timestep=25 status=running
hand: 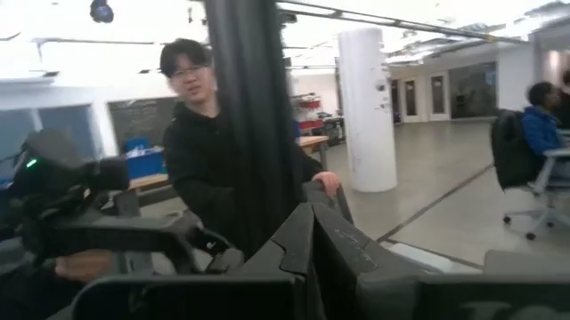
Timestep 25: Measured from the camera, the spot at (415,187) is 3.87 m away.
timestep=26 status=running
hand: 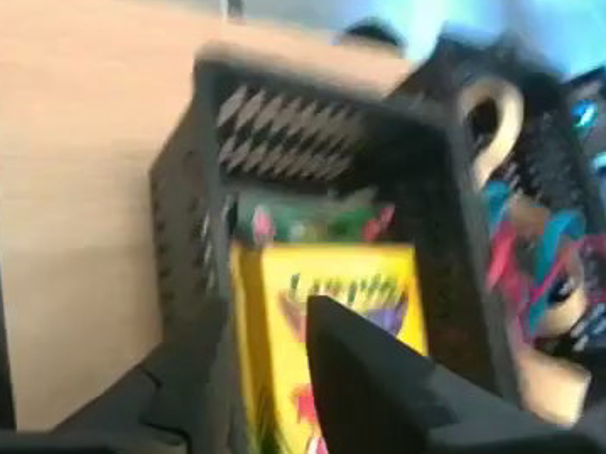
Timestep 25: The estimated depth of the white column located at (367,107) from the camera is 3.68 m.
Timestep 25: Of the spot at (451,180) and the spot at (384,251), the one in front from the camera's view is the spot at (384,251).
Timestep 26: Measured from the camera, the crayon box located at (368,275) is 0.24 m away.
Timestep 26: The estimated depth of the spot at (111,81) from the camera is 0.33 m.
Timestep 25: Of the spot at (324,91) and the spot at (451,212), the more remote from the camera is the spot at (324,91).
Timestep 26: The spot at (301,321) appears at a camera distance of 0.21 m.
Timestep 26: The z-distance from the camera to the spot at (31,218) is 0.29 m.
